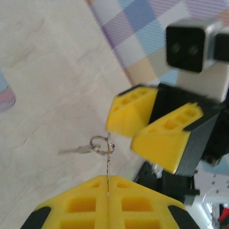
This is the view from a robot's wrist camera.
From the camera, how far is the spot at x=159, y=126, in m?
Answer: 0.137 metres
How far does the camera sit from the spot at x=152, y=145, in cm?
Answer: 13.2 centimetres
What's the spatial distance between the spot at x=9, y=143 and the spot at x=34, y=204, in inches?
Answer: 4.1 inches
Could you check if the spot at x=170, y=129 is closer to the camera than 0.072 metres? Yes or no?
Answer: no
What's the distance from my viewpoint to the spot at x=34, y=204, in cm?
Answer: 28.8 centimetres
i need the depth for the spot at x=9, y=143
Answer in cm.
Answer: 28.8 centimetres
